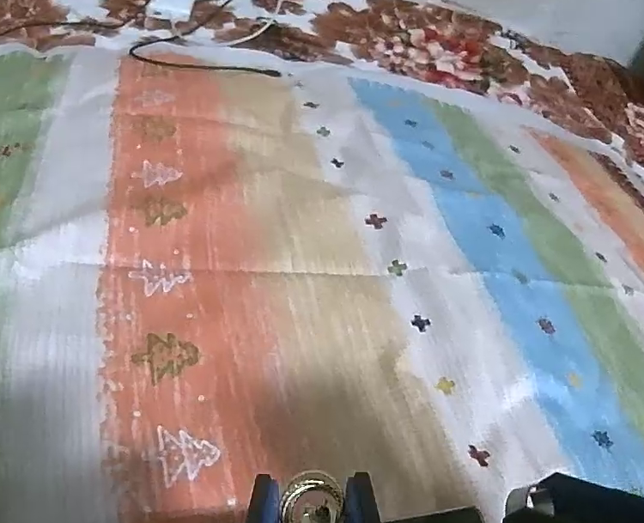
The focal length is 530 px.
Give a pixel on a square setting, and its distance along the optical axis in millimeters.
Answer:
[312, 515], 110 millimeters

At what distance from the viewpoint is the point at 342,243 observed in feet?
1.454

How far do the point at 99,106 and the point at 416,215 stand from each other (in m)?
0.341

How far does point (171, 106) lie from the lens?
0.535 metres

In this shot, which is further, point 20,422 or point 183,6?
point 183,6

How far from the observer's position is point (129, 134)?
47.8cm

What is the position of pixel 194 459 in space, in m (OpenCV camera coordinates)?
(-0.069, 0.105, 0.263)

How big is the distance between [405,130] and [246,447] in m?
0.498

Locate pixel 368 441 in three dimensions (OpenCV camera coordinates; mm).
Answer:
(29, 109, 308)

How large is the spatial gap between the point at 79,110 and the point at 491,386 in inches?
18.33

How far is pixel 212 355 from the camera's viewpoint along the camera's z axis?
0.322 m

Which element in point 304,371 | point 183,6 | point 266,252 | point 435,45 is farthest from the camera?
point 435,45

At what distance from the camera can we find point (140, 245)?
14.65 inches

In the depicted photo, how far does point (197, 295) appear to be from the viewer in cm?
35.4

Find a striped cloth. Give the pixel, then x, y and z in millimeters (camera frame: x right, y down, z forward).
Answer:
[216, 279], at (-74, 12, 371)

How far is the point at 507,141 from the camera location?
77.5cm

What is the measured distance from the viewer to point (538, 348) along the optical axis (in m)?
0.423

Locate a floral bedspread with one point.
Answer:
[388,21]

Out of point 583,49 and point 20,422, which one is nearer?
point 20,422

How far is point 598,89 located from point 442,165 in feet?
2.405

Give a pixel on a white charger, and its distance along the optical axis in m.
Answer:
[173, 4], 0.759 m
